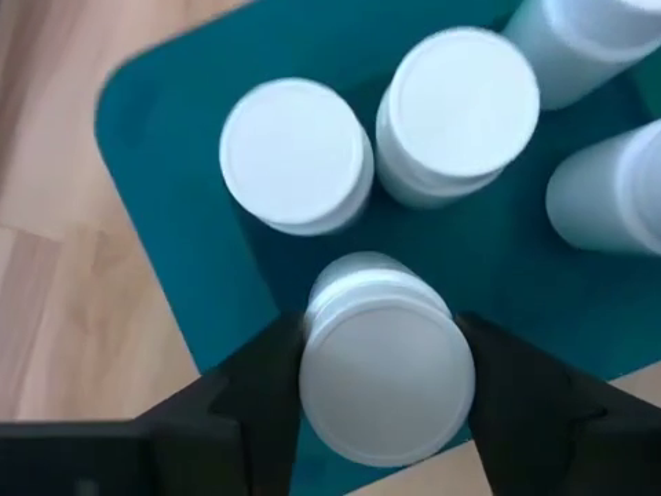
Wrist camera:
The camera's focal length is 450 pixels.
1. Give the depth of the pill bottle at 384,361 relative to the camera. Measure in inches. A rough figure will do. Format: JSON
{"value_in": 3}
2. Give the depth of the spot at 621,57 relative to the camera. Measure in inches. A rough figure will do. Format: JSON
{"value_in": 5}
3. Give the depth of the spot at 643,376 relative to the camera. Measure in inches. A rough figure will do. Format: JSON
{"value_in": 7}
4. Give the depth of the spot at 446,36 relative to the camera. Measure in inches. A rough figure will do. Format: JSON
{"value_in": 4}
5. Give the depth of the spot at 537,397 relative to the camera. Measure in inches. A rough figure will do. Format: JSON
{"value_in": 3}
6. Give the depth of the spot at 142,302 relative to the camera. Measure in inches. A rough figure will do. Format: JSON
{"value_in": 7}
